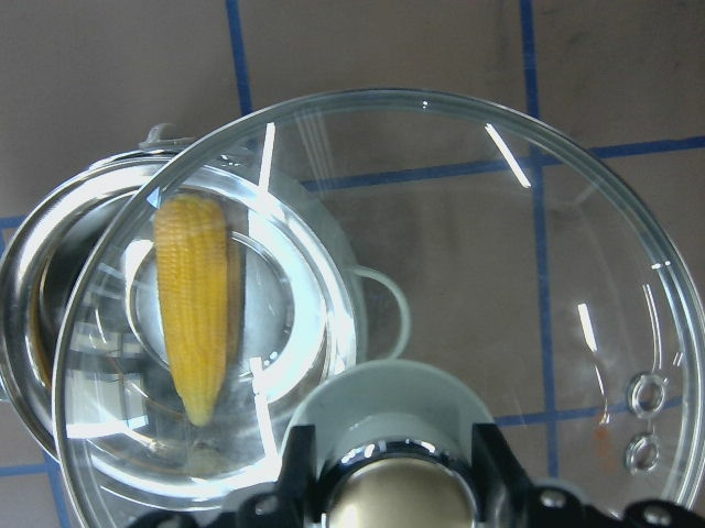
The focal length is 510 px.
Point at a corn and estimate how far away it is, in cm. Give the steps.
Location: (190, 220)
Endpoints: (161, 312), (227, 308)
Size in the image = √((227 − 161)² + (312 − 308)²) = 66 px
Physical size ≈ 4.1 cm
Distance from the camera = focal length × physical size ÷ size in the image = 510 × 4.1 ÷ 66 = 31.7 cm
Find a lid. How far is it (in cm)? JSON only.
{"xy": [544, 290], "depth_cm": 45.5}
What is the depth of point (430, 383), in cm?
15.7
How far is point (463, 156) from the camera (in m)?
0.453
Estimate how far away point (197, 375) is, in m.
0.330
